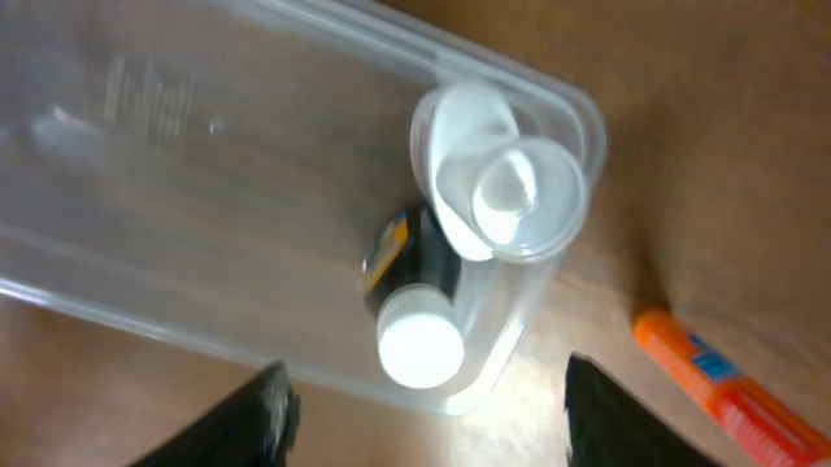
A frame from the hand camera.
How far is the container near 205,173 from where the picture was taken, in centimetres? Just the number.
23.9
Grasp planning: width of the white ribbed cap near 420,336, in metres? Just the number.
0.028
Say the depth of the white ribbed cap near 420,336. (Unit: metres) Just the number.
0.143
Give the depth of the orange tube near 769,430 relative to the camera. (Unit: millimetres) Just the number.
177
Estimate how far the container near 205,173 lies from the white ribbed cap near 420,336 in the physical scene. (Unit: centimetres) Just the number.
16.8
